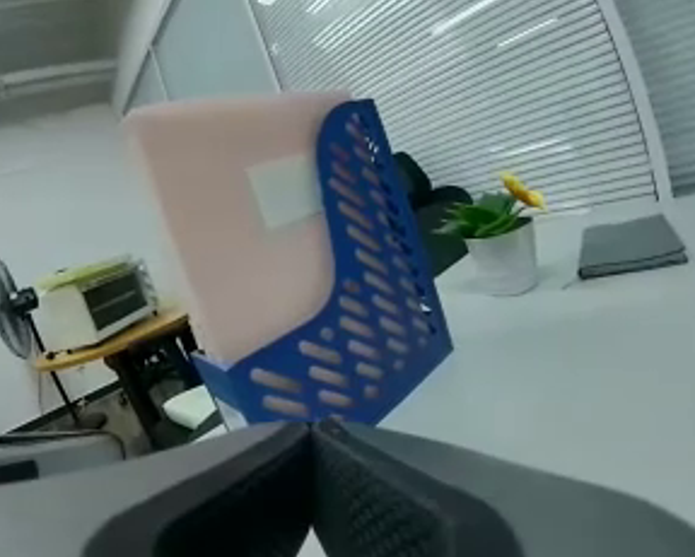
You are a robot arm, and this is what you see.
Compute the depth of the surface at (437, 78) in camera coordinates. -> Roughly 35.2 inches
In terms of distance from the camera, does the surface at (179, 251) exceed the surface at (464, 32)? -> No
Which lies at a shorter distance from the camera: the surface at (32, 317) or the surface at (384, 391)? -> The surface at (384, 391)
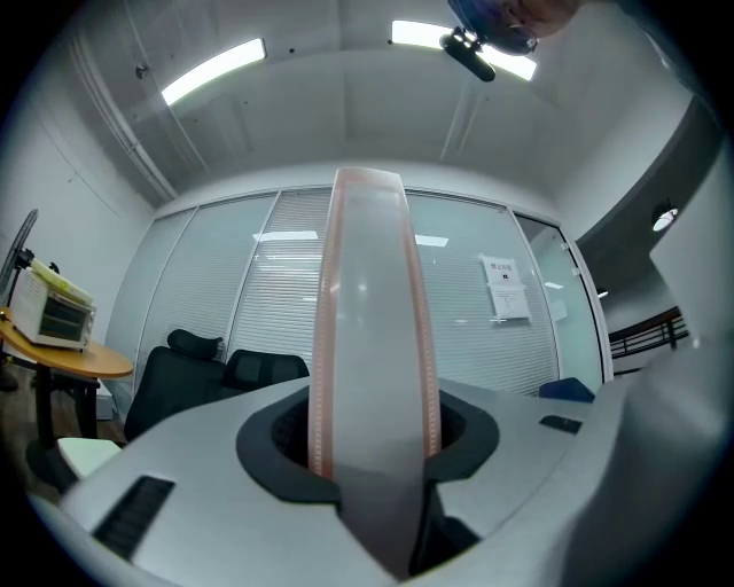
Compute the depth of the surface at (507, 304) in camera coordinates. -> Roughly 36.8 inches
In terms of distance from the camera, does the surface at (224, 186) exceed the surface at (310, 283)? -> Yes
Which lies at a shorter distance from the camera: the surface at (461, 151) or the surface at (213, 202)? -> The surface at (213, 202)
